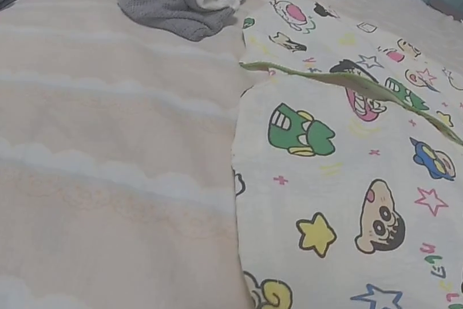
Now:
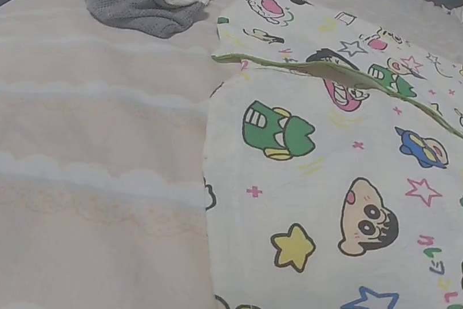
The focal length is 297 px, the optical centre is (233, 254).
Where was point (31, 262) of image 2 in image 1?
[70, 255]
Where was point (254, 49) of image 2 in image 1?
[280, 57]
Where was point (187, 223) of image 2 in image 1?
[219, 225]
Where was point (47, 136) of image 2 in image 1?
[81, 132]
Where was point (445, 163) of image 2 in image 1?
[453, 176]
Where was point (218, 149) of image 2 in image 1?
[247, 156]
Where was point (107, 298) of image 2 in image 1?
[145, 292]
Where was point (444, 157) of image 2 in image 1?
[452, 170]
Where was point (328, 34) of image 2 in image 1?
[348, 47]
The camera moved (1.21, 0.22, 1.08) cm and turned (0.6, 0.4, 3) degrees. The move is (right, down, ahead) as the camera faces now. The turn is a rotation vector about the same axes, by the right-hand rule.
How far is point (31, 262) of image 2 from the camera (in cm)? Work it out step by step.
Match in image 1: (70, 255)
Lens distortion: too large to triangulate
Depth ≈ 11.1 cm
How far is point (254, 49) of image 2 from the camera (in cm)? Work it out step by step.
Match in image 1: (280, 57)
Lens distortion: too large to triangulate
Depth ≈ 22.0 cm
